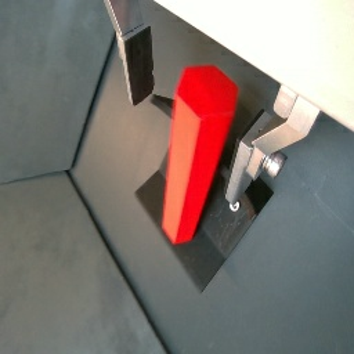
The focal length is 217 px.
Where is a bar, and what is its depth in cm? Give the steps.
Pixel: (195, 152)
Opposite edges: (169, 150), (218, 159)
Apparent size = √((218 - 169)² + (159 - 150)²) = 50 px
Real size ≈ 3.6 cm
Distance from the camera = focal length · real size / apparent size = 217 · 3.6 / 50 = 15.6 cm
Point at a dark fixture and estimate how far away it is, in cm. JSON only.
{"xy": [208, 238], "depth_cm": 25.4}
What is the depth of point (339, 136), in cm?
18.5
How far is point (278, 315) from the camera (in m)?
0.225
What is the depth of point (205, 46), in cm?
24.5
